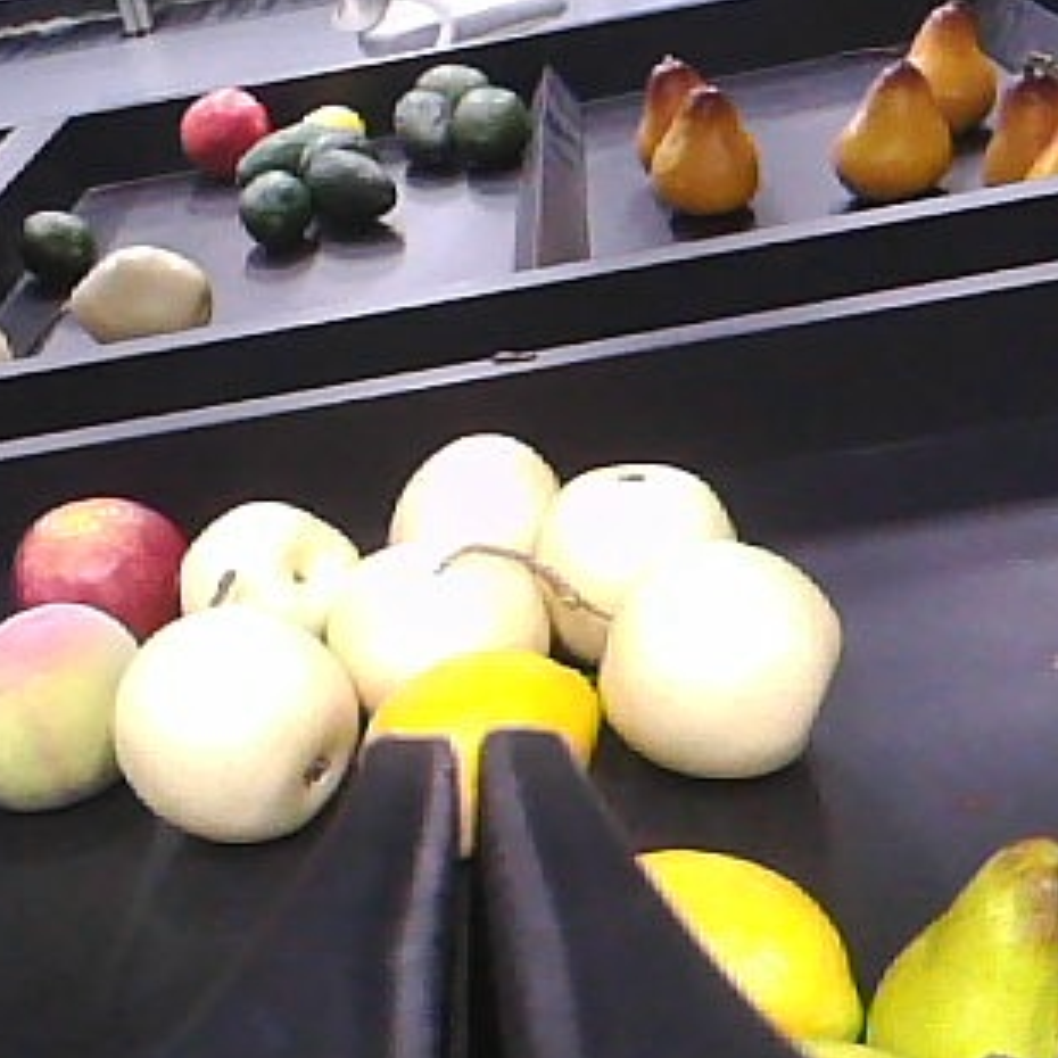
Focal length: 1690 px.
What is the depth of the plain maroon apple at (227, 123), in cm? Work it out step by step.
Actual span ≈ 8.0 cm
Edge pixels: (191, 160), (253, 97)
Span in the image = √((253 - 191)² + (160 - 97)²) = 88 px
Depth = focal length · actual span / span in the image = 1690 · 8.0 / 88 = 153.6 cm
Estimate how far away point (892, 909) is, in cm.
51.6
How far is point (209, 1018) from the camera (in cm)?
8.0
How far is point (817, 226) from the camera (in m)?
0.89
